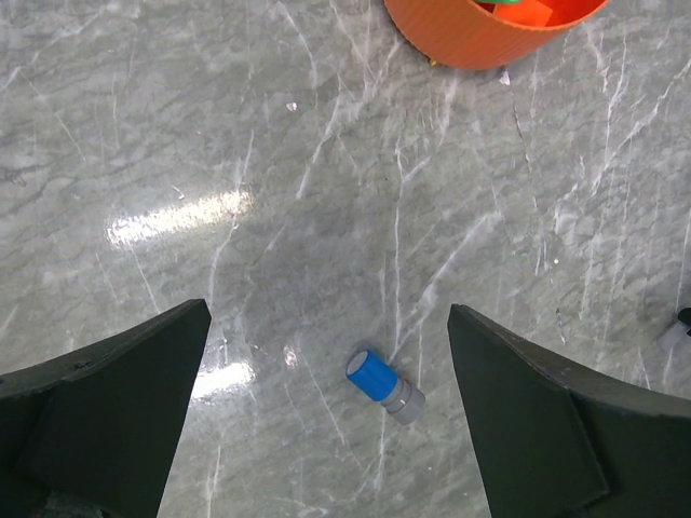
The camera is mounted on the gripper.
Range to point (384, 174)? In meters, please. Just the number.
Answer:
0.327
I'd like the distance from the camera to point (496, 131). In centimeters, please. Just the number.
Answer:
34.5
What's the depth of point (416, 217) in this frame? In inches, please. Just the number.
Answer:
13.2
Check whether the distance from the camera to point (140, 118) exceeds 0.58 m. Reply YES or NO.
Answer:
NO
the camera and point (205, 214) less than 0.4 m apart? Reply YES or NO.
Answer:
YES
